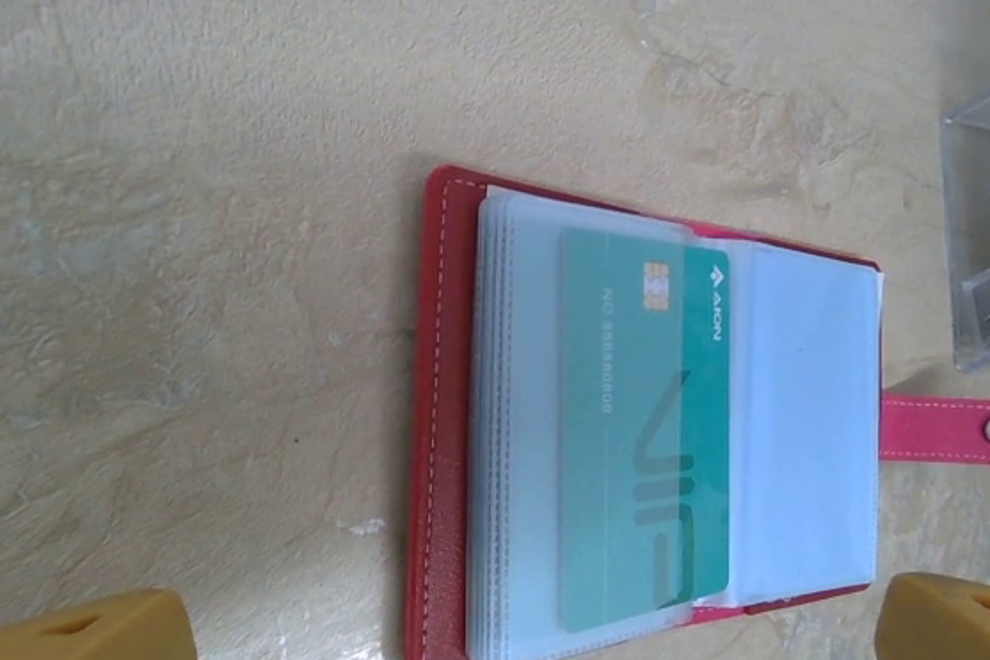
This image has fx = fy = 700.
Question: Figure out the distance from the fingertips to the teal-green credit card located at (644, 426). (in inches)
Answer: 2.8 in

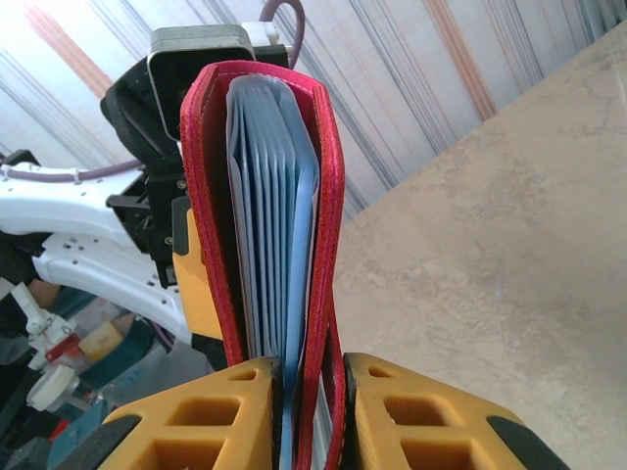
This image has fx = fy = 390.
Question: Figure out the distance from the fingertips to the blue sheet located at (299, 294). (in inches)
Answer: 1.2 in

